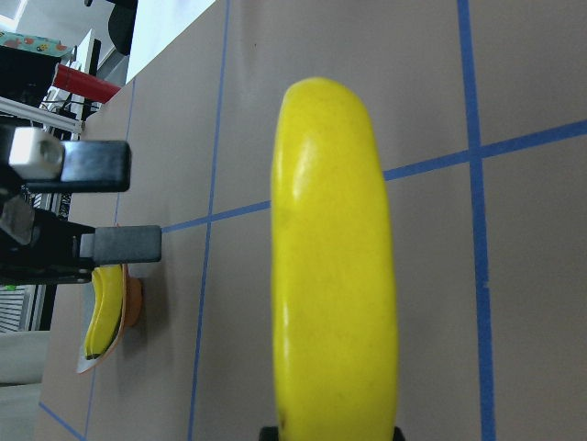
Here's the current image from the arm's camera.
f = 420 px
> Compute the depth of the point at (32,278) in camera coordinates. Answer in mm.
257
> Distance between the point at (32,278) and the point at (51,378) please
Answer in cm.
100.8
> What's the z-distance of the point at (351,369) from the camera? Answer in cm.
10.4
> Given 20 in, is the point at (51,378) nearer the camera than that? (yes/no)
no
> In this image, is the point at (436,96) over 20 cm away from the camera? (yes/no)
yes
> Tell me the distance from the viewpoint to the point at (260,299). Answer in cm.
50.8
